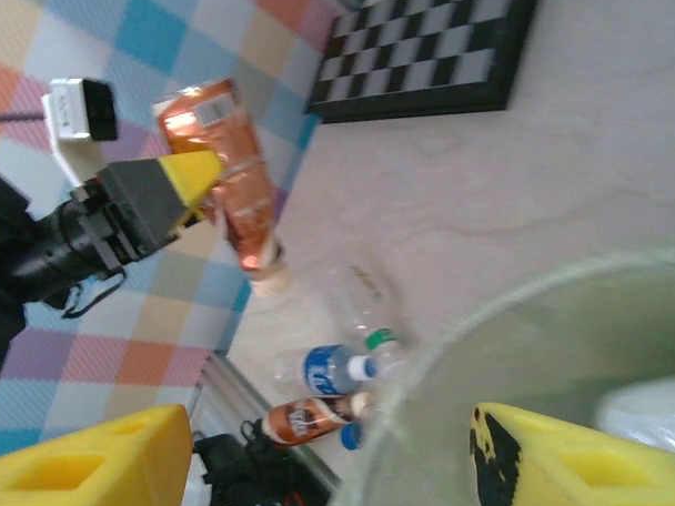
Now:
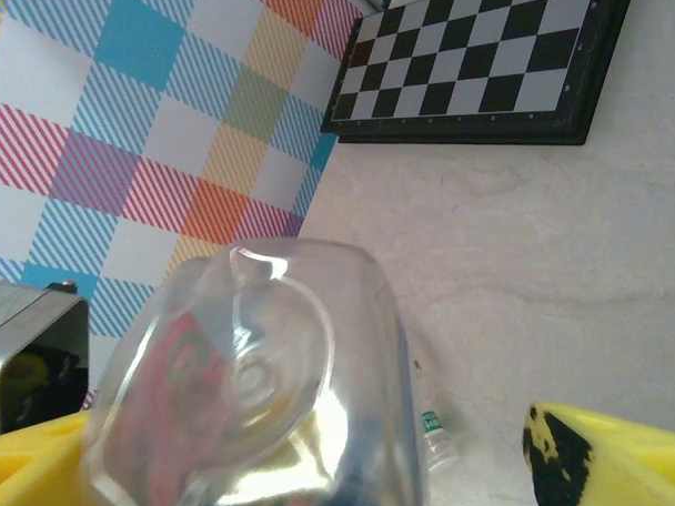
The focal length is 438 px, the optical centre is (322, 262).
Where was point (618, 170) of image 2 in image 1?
[532, 127]
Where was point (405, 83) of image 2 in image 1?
[372, 69]
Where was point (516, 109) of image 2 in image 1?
[455, 82]
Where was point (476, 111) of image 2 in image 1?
[425, 86]
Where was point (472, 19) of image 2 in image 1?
[423, 14]
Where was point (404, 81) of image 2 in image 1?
[371, 67]
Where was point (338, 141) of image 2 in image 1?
[320, 122]
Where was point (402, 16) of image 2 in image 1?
[370, 14]
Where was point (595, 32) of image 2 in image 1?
[515, 20]
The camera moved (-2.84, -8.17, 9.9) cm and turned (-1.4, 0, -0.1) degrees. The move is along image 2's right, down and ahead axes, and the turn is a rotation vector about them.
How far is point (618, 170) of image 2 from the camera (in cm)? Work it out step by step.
In image 1: (532, 127)
Lens distortion: small
Corrected for the turn = (532, 127) rotated by (1.4, 0, 0.1) degrees = (534, 116)
Shift in x = 534 - 618 = -84 px
Pixels from centre = 534 - 322 = 212 px
Depth = (focal length * move right - pixels from centre * move ahead) / shift = (438 * (-2.84) - 212 * 9.9) / (-84) = (-1243.92 - 2098.8) / (-84) = -3342.72 / (-84) = 39.8 cm
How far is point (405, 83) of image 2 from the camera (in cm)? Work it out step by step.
In image 1: (372, 69)
Lens distortion: small
Corrected for the turn = (372, 69) rotated by (1.4, 0, 0.1) degrees = (373, 56)
Shift in x = 373 - 405 = -32 px
Pixels from centre = 373 - 322 = 51 px
Depth = (focal length * move right - pixels from centre * move ahead) / shift = (438 * (-2.84) - 51 * 9.9) / (-32) = (-1243.92 - 504.9) / (-32) = -1748.82 / (-32) = 54.7 cm
